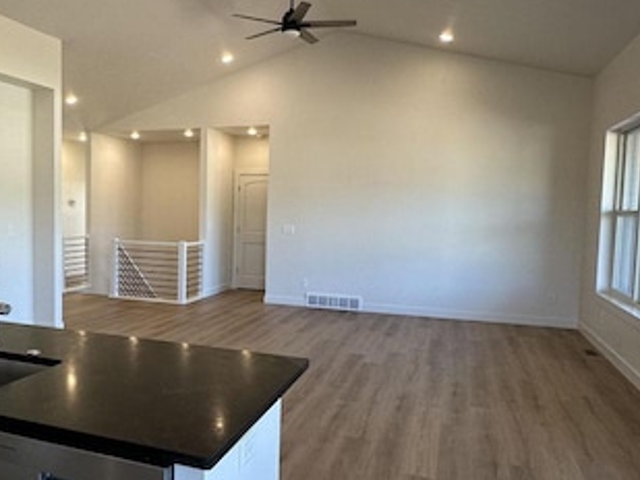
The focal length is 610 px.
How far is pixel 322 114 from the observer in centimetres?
830

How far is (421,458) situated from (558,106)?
5.42 m

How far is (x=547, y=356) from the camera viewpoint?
247 inches

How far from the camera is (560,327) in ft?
25.5

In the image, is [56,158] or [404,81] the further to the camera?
[404,81]

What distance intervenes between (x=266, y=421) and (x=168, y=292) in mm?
7208

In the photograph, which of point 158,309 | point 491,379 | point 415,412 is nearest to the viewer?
point 415,412

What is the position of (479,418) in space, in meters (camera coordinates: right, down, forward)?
(1.01, 1.20, 4.29)

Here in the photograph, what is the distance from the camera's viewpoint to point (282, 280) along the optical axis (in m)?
8.53

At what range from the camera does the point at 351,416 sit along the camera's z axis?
412 centimetres

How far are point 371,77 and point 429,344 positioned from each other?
3581 millimetres

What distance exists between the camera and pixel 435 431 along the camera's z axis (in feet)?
13.1

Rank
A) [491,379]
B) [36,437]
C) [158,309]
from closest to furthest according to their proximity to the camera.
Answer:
[36,437] → [491,379] → [158,309]

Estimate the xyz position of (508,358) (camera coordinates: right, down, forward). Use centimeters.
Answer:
(168, 112, 608)

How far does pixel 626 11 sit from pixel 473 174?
9.78ft

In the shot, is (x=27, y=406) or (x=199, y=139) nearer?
(x=27, y=406)

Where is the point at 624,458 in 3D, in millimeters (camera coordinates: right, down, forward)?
(1654, 1233, 3778)

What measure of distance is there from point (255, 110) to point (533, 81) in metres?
3.44

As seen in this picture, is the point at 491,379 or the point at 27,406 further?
the point at 491,379

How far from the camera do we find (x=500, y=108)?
7835 mm

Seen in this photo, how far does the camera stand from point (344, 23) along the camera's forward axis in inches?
215

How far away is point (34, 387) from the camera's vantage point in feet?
5.05

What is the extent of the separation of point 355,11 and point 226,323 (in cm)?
382
